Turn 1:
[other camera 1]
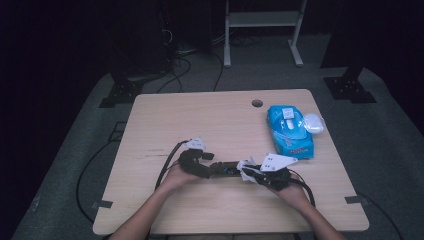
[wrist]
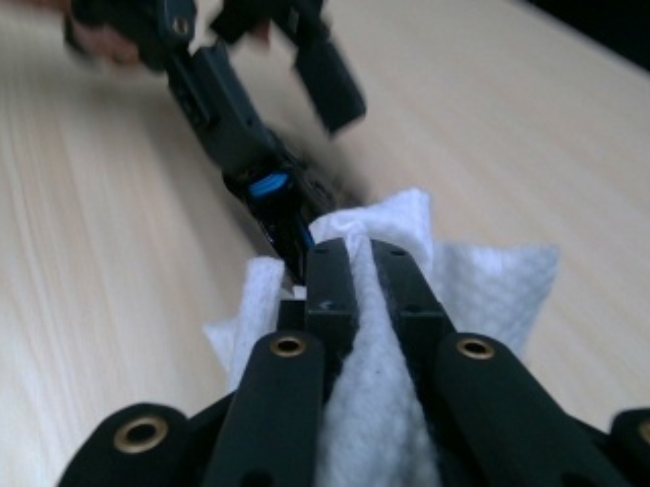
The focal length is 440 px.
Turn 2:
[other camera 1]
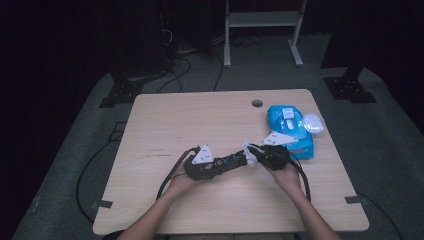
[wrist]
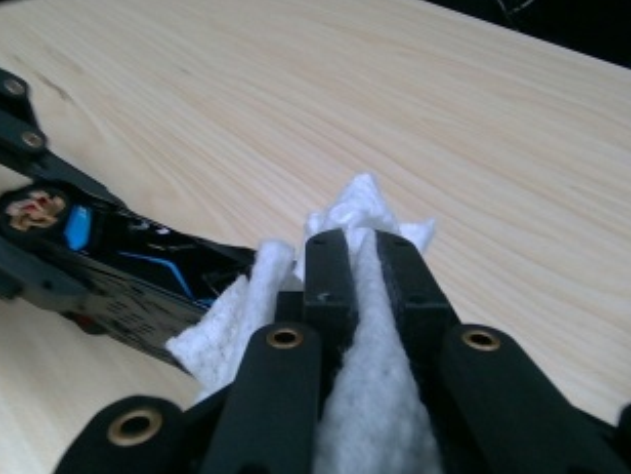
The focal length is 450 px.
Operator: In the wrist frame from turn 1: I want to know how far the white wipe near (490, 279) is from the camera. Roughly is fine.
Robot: about 10 centimetres
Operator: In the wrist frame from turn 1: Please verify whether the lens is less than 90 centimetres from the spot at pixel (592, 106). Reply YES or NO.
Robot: YES
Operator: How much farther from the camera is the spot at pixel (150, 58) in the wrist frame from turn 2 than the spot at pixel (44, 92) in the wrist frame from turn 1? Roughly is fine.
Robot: 7 centimetres
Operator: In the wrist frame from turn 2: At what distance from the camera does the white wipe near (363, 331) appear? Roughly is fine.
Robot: about 8 centimetres
